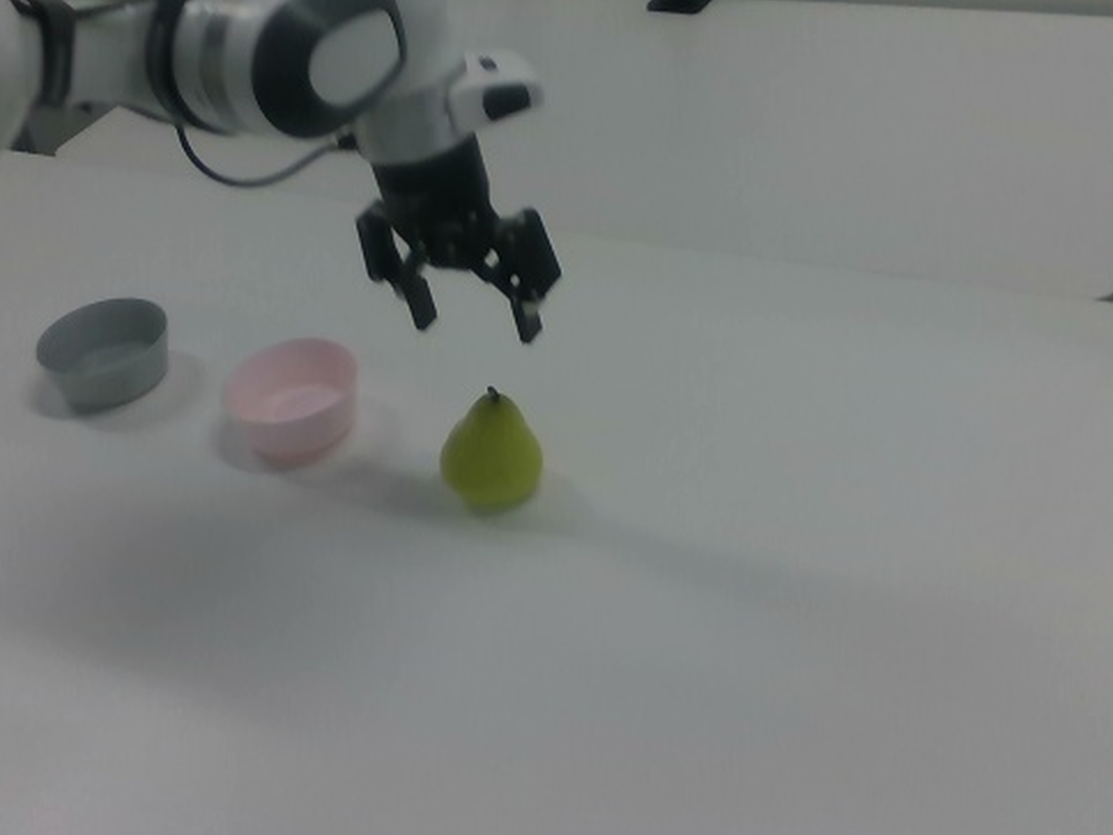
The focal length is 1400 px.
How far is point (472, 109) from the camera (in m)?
0.904
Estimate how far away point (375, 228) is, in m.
1.007
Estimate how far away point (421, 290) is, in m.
1.040
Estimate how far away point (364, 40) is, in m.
0.813
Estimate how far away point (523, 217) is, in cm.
94.6
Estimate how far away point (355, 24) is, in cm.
80.6
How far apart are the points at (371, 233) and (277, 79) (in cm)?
23.5
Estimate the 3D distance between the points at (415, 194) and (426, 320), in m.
0.150
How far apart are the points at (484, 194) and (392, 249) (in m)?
0.115
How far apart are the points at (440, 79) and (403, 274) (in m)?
0.182
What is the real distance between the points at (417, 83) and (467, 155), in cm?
6.8
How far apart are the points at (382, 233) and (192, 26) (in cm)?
24.3
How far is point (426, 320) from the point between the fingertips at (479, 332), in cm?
4.4
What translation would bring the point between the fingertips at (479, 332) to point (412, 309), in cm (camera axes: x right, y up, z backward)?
-4.9, 1.7, -0.5
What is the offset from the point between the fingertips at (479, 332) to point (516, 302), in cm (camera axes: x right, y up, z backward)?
2.6, 2.2, 5.7
